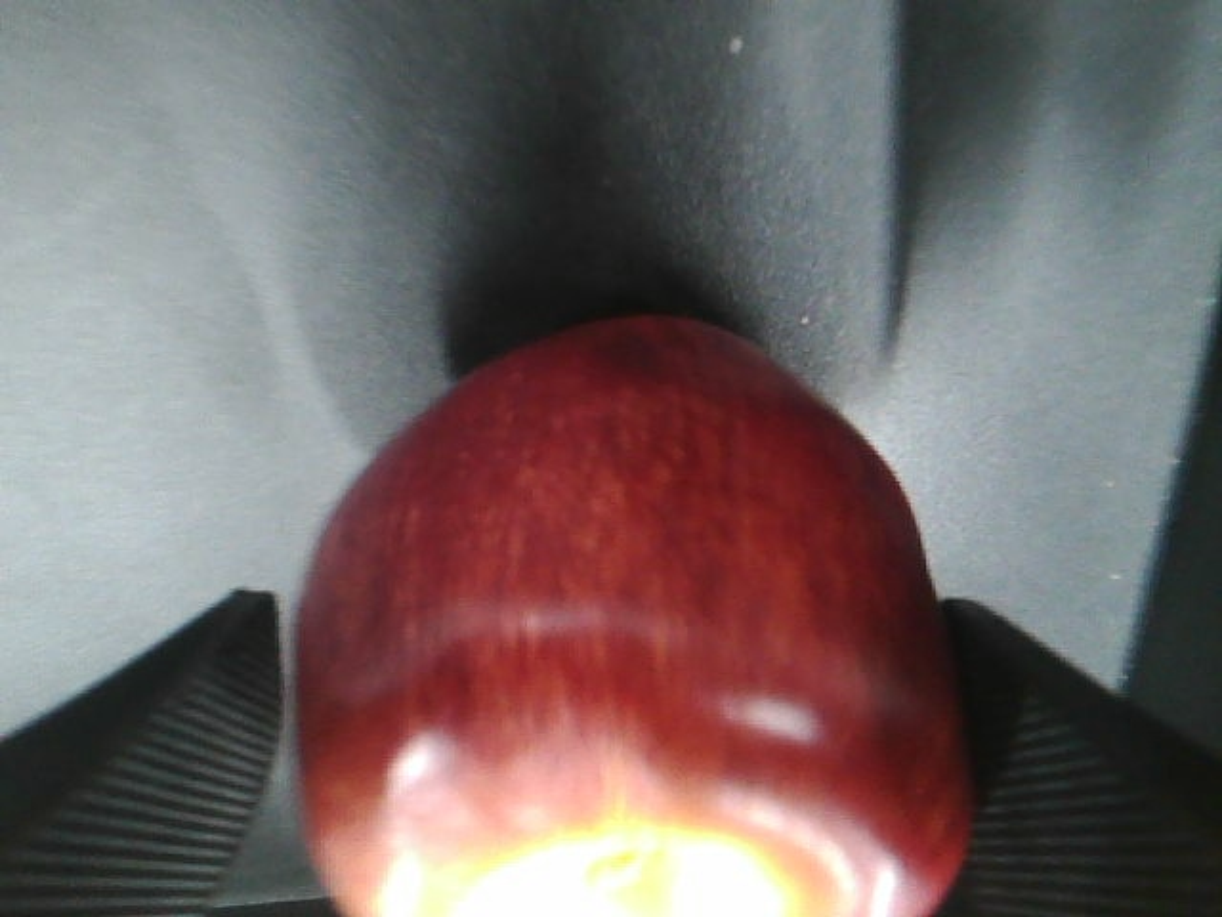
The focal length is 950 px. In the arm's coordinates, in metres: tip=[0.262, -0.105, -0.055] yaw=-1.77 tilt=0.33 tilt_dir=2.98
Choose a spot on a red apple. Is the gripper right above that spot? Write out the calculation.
Red apple: at (625, 658)
Going straight down, the gripper lands at: (604, 428)
Error right in the image ~ 0.000 m
Error up in the image ~ 0.033 m (measured in the arm's xy plane; from this camera angle, the point appears below the landing spot)
Image right, in the arm's axes = (cos(yaw), sin(yaw)) = (cos(-1.77), sin(-1.77)) = (-0.198, -0.980)
Image up, in the arm's axes = (-sin(yaw), cos(yaw)) = (0.980, -0.198)
Move = error right * image right + error up * image up = 0.000 * (-0.198, -0.980) + 0.033 * (0.980, -0.198) = (0.032, -0.007) m
Goal = tip + move = (0.262, -0.105) + (0.032, -0.007) = (0.294, -0.112) m
Distance to move = sqrt(0.032**2 + (-0.007)**2) = 0.033 m
Lined up (within 0.02 m)? 0.033 >= 0.02, so no
